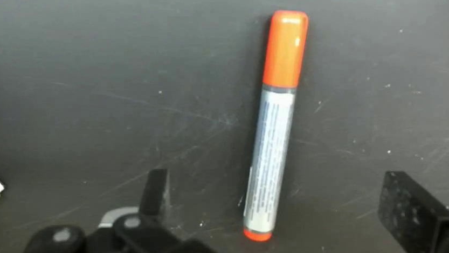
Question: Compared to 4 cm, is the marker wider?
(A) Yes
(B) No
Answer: (B) No

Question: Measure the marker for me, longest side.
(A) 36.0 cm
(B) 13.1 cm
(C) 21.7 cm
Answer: (B) 13.1 cm

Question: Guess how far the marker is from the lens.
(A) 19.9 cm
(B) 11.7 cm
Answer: (A) 19.9 cm

